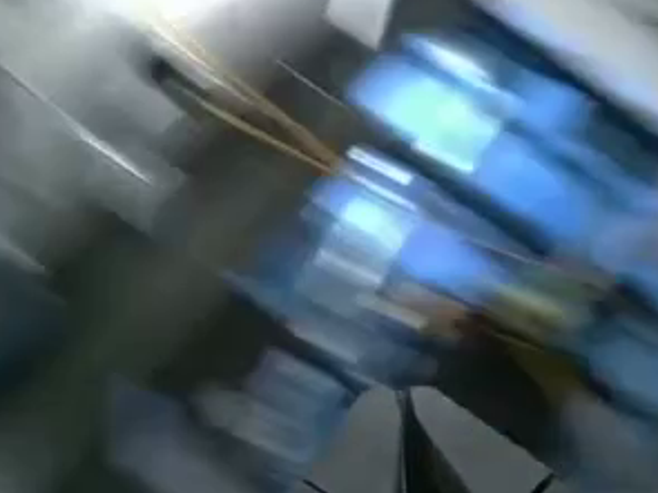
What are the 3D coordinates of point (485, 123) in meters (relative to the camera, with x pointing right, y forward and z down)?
(0.731, 3.407, -0.570)

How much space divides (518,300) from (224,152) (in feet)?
5.115

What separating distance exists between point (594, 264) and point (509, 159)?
24.48 inches

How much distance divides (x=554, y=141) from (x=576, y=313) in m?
0.803

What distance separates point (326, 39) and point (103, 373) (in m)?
1.935

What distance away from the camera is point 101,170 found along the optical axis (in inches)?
131.52

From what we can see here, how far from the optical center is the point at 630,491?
8.650 feet

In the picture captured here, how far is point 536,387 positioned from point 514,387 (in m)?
0.101

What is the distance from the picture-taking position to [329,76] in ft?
11.537

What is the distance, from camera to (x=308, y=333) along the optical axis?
3.431 metres

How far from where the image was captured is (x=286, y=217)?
11.478 feet

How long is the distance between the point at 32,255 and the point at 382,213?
1.621m

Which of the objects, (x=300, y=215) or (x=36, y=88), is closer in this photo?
(x=36, y=88)

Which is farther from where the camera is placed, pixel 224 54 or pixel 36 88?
pixel 224 54

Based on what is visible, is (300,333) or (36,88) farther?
(300,333)

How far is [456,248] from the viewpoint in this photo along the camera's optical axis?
11.079ft

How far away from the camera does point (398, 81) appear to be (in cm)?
347.6

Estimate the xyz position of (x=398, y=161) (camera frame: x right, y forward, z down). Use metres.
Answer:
(0.331, 3.469, -0.399)

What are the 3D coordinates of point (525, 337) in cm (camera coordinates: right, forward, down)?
(90.4, 329.1, 42.1)

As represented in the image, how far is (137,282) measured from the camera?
352.8cm

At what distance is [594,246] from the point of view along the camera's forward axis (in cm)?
330.8
